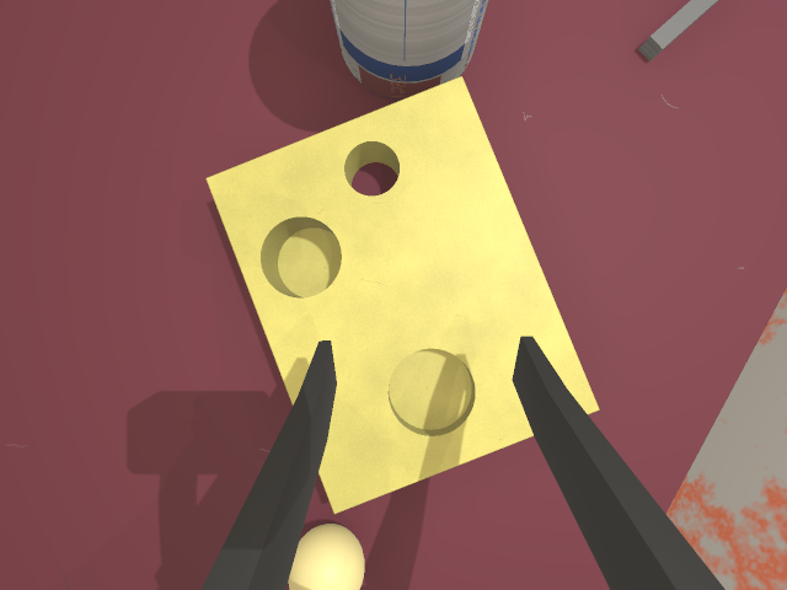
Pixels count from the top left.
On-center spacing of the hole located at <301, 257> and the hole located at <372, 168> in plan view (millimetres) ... 54
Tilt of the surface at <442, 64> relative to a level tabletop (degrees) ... 90
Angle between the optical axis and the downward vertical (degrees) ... 2
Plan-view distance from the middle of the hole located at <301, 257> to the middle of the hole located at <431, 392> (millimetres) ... 88
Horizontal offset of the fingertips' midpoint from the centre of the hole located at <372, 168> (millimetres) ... 88
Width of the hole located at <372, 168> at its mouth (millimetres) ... 26
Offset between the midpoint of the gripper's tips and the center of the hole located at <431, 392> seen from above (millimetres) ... 21
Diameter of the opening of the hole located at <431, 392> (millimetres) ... 41
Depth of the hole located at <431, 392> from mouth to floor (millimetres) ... 9
